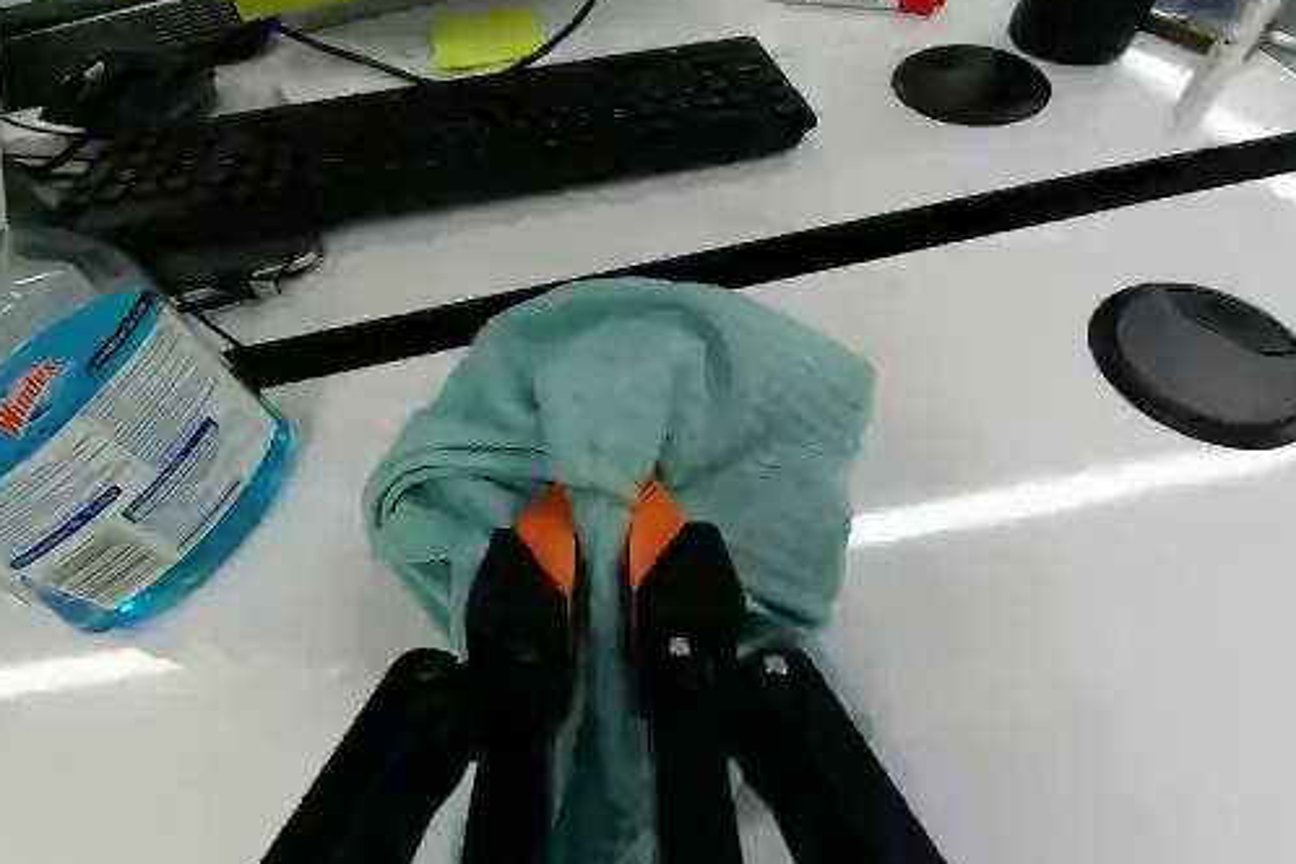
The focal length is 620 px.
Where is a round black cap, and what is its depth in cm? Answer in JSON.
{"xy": [1211, 365], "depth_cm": 26.1}
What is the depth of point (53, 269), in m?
0.188
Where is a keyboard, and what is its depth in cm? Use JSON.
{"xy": [443, 147], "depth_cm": 36.5}
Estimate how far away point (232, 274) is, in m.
0.342
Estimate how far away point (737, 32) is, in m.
0.450
